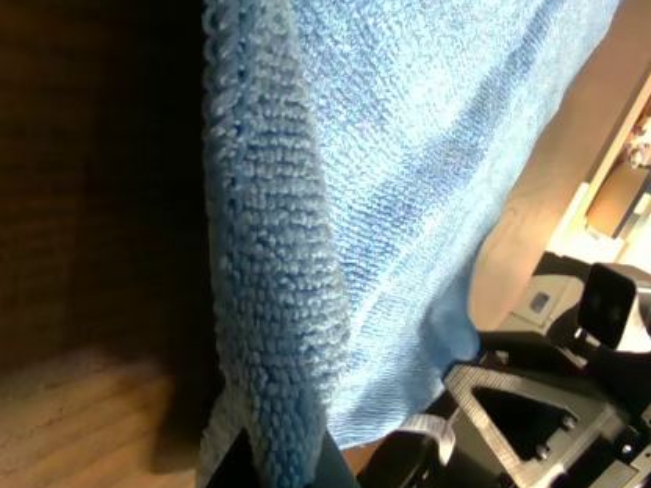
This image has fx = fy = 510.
The surface at (600, 172) is how far from the camera? 114.7cm
Which is nearer in depth, the surface at (196, 394) or the surface at (462, 91)? the surface at (196, 394)
Which one is more in the foreground, the surface at (141, 474) or the surface at (640, 111)? the surface at (141, 474)
